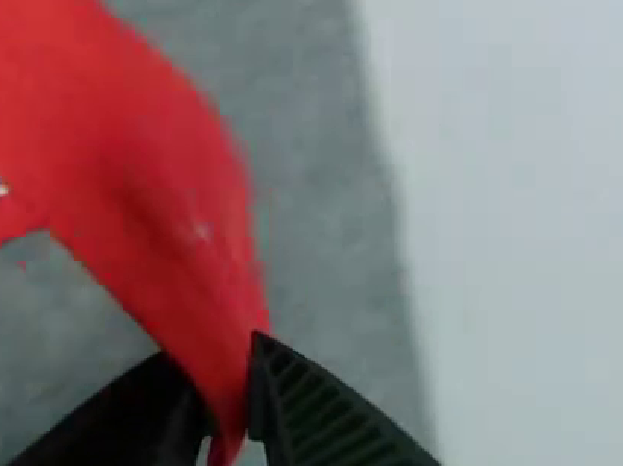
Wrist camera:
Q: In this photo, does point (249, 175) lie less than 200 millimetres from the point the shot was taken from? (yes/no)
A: No.
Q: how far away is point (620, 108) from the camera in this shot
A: About 12.3 inches.
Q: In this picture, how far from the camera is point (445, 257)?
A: About 16.2 inches.
